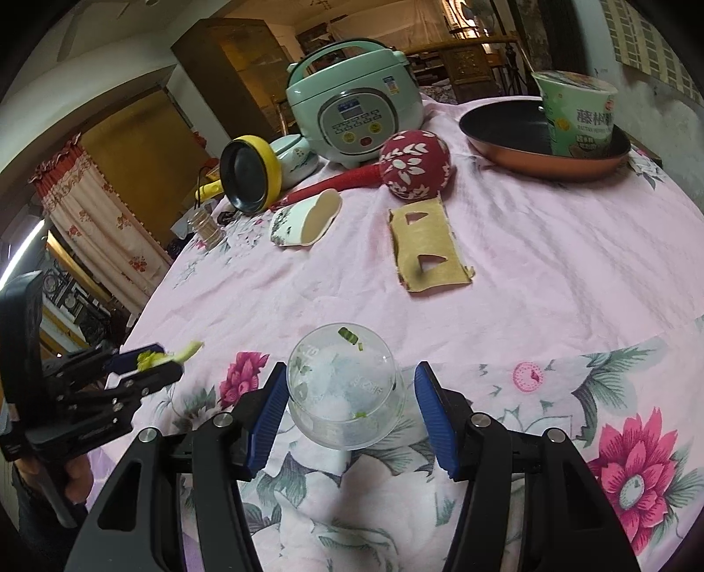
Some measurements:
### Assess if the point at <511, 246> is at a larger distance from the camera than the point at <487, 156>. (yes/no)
No.

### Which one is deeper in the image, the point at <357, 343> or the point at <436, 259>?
The point at <436, 259>.

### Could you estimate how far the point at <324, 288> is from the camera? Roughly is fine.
24 centimeters.

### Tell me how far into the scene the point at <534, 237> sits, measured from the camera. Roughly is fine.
19 centimeters.

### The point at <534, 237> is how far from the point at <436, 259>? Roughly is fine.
9 centimeters.

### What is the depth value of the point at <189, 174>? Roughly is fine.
183 centimeters.

